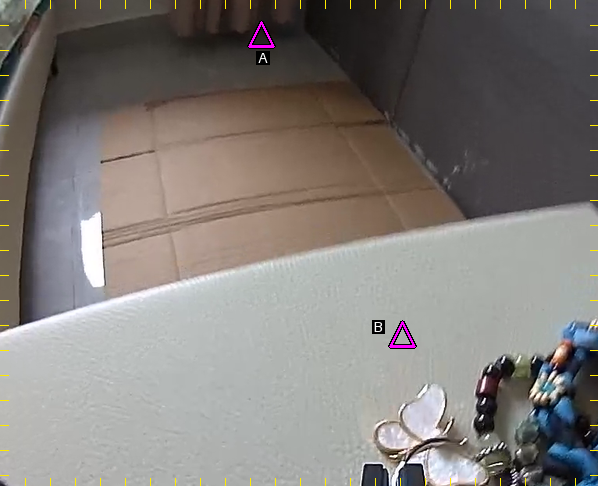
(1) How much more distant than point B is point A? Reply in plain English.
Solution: The difference in camera distance, point A minus point B, is 1.345 meters.
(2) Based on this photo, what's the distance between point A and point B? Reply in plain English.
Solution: Taking depth into account, point A and point B are 1.550 meters apart.
